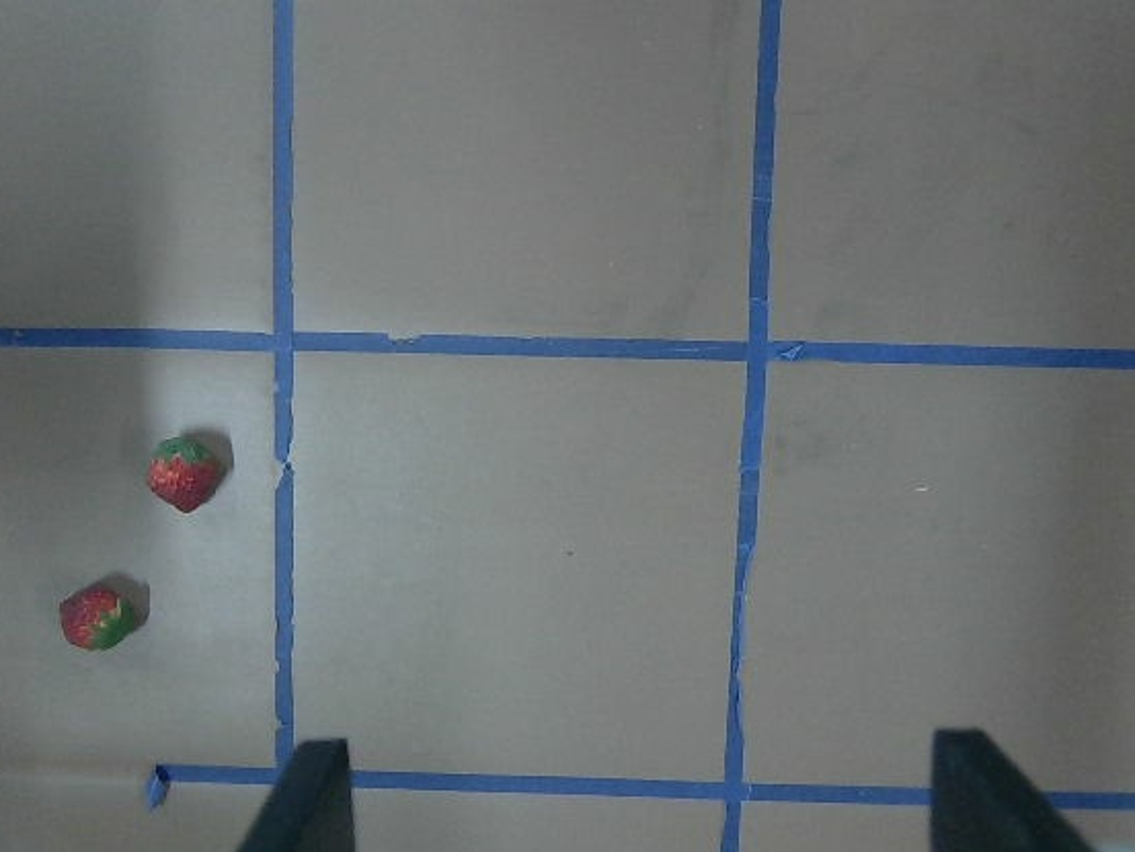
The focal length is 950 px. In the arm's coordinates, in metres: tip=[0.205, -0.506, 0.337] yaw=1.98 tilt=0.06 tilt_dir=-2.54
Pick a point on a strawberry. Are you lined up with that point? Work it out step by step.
Strawberry: at (183, 477)
Spot straight below the gripper: (601, 494)
Offset right in the image ~ -0.205 m
Offset up in the image ~ 0.017 m
Image right, in the arm's axes = (cos(yaw), sin(yaw)) = (cos(1.98), sin(1.98)) = (-0.398, 0.917)
Image up, in the arm's axes = (-sin(yaw), cos(yaw)) = (-0.917, -0.398)
Move = offset right * image right + offset up * image up = -0.205 * (-0.398, 0.917) + 0.017 * (-0.917, -0.398) = (0.066, -0.195) m
Target = tip + move = (0.205, -0.506) + (0.066, -0.195) = (0.271, -0.701) m
Distance to move = sqrt(0.066**2 + (-0.195)**2) = 0.206 m
Lined up (within 0.02 m)? 0.206 >= 0.02, so no
